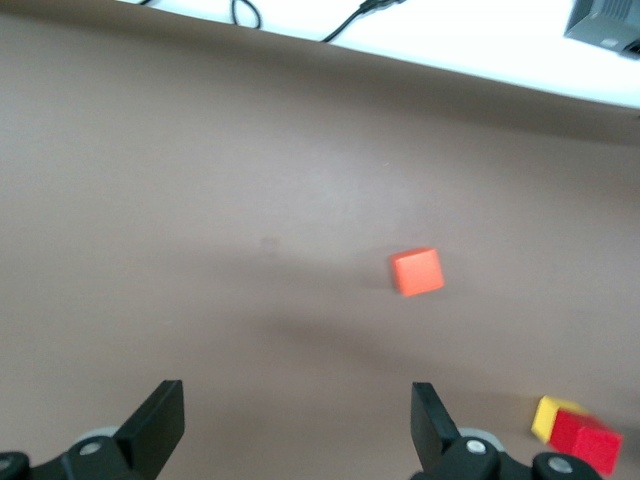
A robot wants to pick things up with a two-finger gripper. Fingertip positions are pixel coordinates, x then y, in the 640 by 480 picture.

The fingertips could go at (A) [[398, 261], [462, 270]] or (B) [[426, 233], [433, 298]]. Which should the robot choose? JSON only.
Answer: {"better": "B", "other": "finger_hits_object"}

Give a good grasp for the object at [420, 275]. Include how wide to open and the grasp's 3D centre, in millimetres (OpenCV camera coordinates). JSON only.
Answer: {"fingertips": [[386, 276], [441, 263]], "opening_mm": 74, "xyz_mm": [118, 33, 507]}

